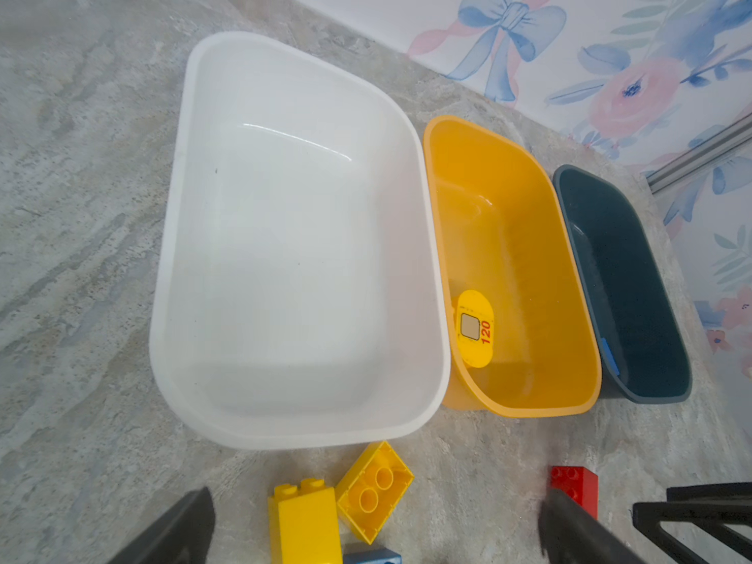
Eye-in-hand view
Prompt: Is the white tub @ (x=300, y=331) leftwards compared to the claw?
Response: yes

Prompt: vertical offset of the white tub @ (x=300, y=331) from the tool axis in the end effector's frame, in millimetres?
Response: down 33 mm

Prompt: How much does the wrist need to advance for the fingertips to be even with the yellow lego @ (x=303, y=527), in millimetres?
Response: around 54 mm

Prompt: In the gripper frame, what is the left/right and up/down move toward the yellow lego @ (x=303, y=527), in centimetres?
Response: left 3.7 cm, down 9.0 cm

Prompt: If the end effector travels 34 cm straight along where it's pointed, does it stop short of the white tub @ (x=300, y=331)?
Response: no

